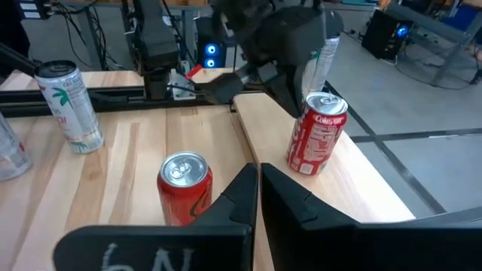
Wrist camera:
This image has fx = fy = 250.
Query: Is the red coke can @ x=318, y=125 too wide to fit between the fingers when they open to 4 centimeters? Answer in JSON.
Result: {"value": true}
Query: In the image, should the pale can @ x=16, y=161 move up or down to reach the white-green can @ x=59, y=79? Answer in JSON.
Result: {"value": "up"}
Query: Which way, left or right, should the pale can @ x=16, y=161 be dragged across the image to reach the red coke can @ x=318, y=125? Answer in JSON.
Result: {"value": "right"}
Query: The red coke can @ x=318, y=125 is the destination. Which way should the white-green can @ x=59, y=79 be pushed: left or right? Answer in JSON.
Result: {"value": "right"}
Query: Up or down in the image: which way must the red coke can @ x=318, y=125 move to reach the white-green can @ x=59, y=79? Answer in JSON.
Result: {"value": "up"}
